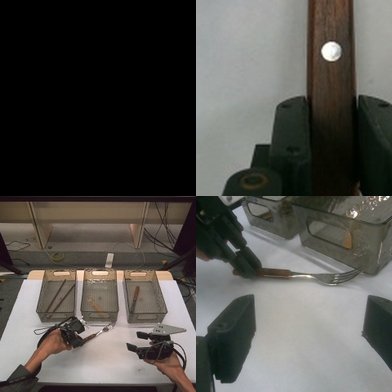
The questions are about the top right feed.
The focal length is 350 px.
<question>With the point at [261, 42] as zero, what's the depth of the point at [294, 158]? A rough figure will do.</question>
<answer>About -5 centimetres</answer>
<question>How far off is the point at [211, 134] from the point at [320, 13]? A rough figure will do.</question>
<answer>About 5 centimetres</answer>
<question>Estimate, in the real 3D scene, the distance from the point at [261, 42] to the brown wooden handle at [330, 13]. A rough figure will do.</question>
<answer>About 3 centimetres</answer>
